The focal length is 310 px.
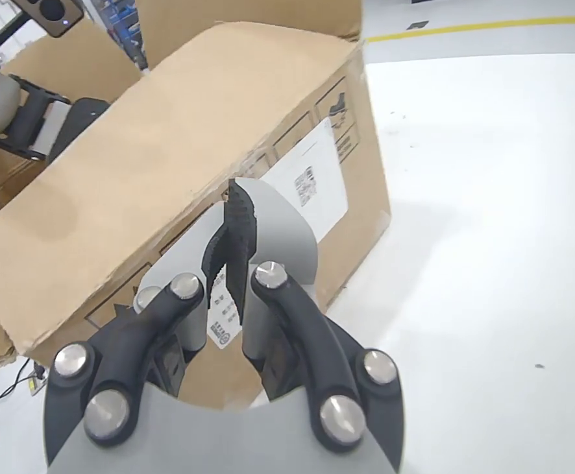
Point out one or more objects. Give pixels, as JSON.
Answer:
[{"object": "box", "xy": [193, 132]}]

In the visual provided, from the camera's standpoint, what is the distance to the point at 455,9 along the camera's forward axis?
2.11 m

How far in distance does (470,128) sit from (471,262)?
0.17 m

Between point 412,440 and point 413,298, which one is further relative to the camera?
point 413,298

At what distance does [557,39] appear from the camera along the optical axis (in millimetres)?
1512

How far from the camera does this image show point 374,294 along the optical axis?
0.849 ft

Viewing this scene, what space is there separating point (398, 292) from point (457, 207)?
0.10 metres

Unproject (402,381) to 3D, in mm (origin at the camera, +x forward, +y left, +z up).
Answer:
(215, -70, -90)

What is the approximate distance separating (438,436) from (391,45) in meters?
2.41

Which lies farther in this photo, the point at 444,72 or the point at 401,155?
the point at 444,72

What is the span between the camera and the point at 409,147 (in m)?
0.35

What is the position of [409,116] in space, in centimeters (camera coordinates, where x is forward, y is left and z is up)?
(39.4, -14.7, 14.7)

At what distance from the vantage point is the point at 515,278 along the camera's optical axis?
23.5 centimetres

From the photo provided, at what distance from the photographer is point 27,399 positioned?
0.99 metres

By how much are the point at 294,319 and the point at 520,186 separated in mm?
279

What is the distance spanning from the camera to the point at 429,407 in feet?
0.66

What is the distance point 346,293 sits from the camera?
26.6 centimetres

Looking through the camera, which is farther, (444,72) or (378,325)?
(444,72)
